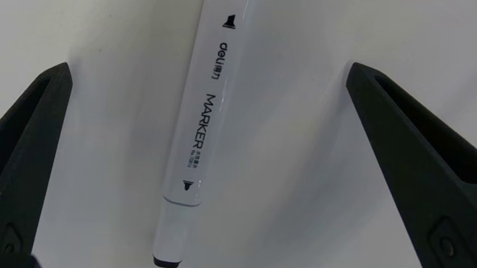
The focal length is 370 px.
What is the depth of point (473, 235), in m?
0.068
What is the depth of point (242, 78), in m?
0.130
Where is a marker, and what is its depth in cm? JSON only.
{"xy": [222, 6], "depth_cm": 11.0}
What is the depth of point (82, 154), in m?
0.147
